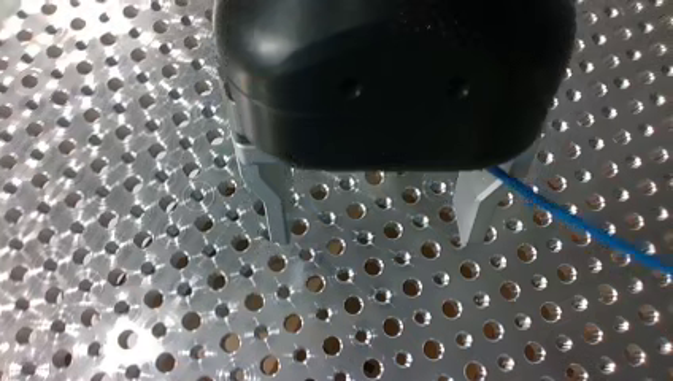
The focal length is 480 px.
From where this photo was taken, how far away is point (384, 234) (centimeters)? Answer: 23.2
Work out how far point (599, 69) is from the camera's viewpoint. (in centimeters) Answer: 25.8
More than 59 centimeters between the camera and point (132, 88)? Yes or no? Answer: no
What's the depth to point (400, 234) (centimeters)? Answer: 22.9
